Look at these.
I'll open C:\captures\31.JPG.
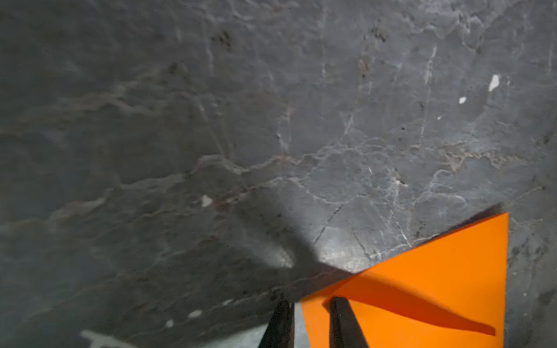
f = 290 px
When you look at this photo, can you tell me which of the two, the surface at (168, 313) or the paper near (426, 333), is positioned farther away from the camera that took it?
The paper near (426, 333), by depth.
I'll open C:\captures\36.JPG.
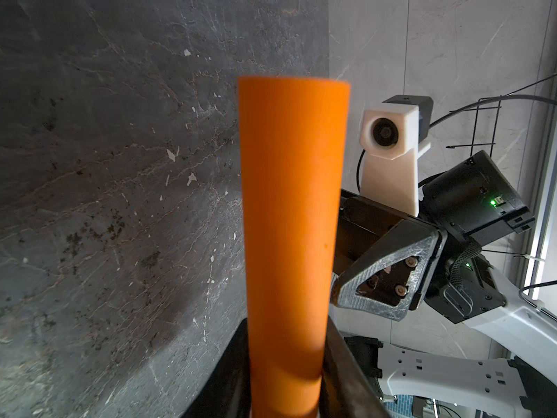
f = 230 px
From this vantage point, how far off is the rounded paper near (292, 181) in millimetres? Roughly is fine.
I'd say 49 mm.
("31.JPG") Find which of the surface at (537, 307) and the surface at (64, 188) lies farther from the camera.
The surface at (537, 307) sits farther back.
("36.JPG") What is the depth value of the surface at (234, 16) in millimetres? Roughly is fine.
224 mm.
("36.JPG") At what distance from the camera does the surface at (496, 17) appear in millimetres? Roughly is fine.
457 mm, roughly.
